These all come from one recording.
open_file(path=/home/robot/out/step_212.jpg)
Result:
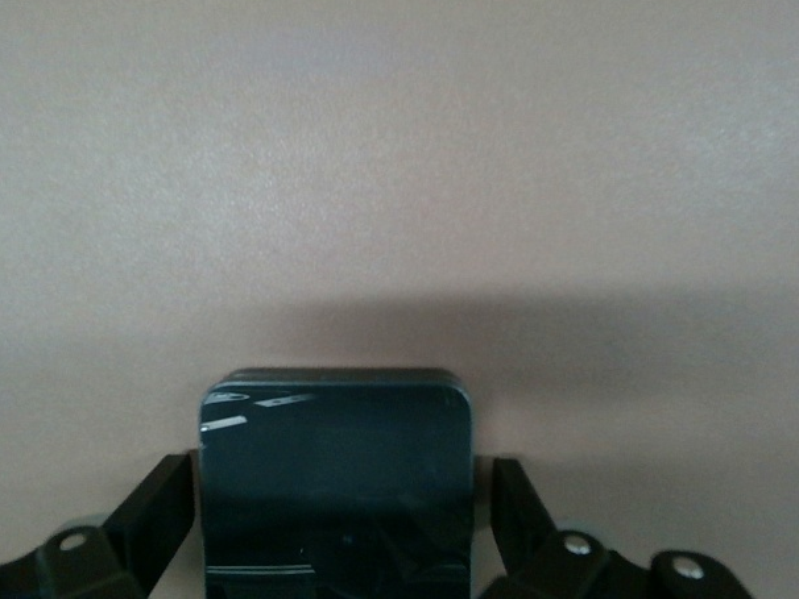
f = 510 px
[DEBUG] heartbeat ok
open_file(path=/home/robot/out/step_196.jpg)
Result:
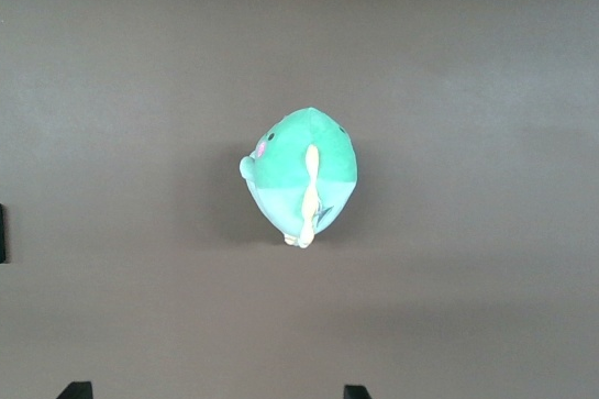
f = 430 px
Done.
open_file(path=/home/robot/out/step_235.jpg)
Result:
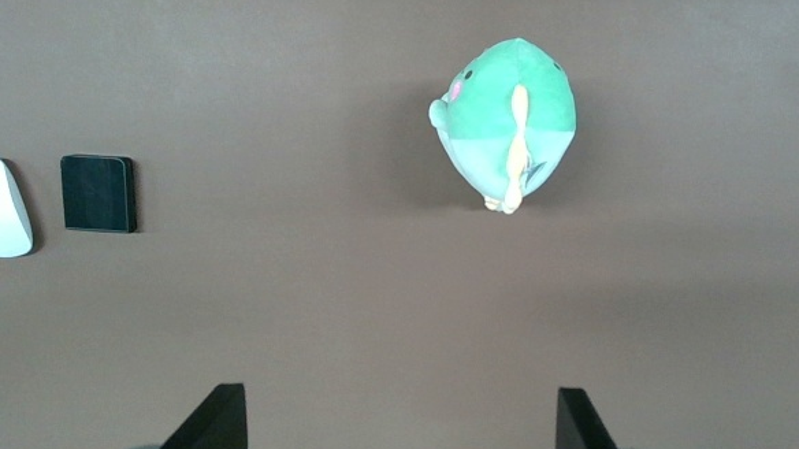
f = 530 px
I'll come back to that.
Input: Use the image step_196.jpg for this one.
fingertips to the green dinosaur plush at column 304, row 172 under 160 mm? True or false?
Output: false
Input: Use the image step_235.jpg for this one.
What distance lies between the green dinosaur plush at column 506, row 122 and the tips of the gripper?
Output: 271 mm
